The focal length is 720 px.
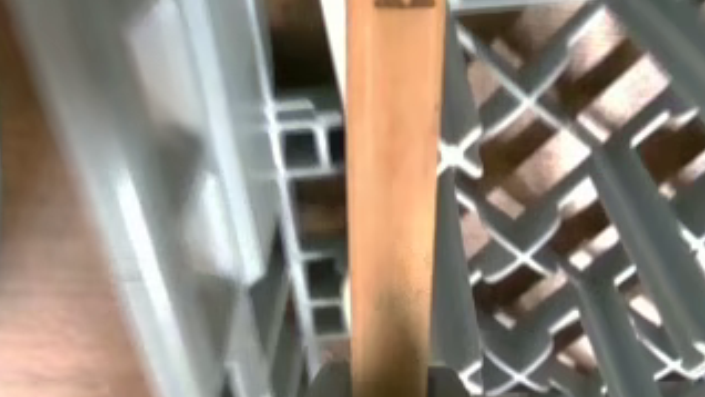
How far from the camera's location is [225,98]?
156mm

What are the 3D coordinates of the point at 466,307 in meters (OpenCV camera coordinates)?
(0.025, 0.024, 0.160)

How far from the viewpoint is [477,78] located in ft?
0.676

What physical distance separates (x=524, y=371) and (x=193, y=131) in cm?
15.1

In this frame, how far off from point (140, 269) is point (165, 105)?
39 mm

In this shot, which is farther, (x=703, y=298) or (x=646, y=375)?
(x=646, y=375)

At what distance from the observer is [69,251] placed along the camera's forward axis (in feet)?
0.834

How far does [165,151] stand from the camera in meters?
0.147

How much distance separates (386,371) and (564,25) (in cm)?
13.6

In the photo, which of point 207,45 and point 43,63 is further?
point 207,45

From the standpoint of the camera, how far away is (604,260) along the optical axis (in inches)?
9.48

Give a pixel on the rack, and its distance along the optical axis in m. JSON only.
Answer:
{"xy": [185, 118], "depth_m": 0.149}

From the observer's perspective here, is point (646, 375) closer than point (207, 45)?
No

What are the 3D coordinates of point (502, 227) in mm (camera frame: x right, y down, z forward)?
(46, 9, 219)

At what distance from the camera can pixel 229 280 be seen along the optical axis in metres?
0.172

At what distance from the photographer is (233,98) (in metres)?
0.162

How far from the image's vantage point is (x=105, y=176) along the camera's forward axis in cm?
11.4

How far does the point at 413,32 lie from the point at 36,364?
27.0cm
